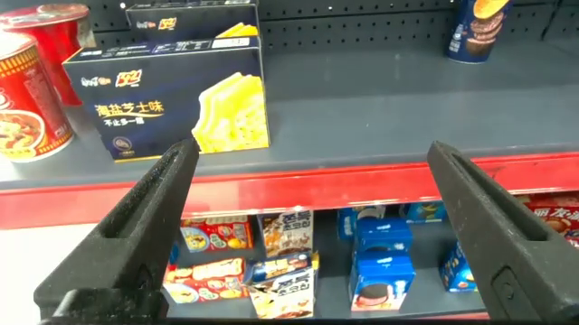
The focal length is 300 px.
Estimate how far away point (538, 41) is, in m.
0.52
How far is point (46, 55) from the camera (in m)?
0.34
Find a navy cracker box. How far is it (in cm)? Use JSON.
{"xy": [173, 100], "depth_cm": 26.0}
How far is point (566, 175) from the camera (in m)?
0.30
